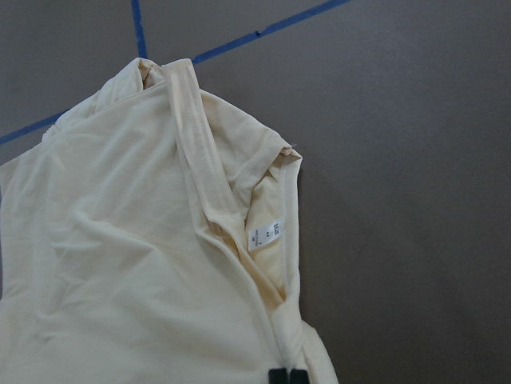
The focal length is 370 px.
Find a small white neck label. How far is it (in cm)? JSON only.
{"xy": [261, 236], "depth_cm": 28.9}
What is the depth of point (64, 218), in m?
0.350
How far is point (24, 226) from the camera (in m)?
0.365
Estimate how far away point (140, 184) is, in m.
0.335
